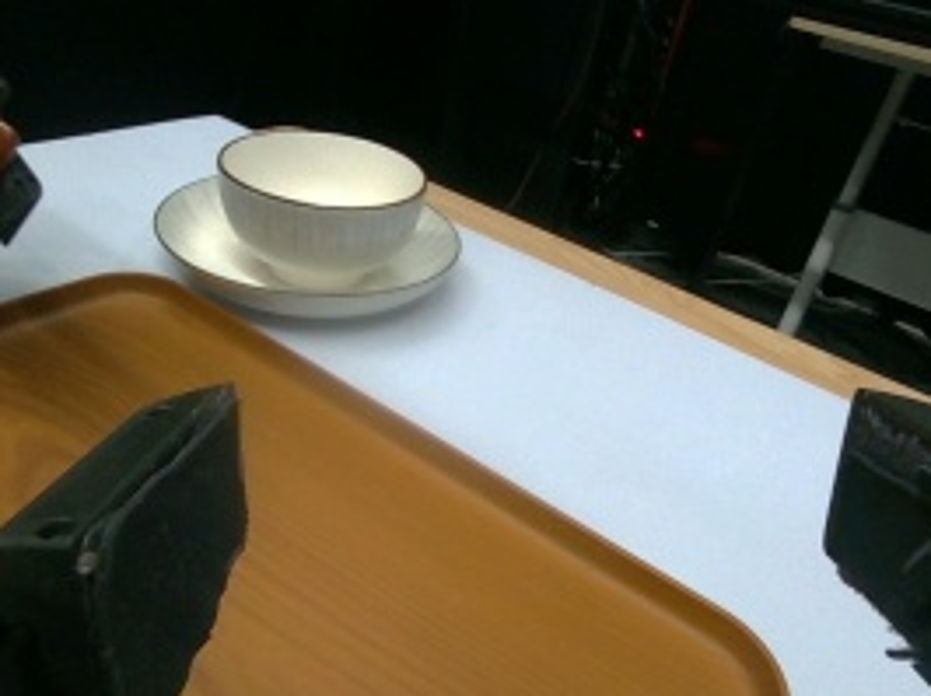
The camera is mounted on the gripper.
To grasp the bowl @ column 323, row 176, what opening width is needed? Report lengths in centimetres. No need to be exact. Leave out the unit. 10
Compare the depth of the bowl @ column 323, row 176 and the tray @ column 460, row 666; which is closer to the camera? tray
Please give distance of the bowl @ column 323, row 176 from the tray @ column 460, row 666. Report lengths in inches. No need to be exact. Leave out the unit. 13
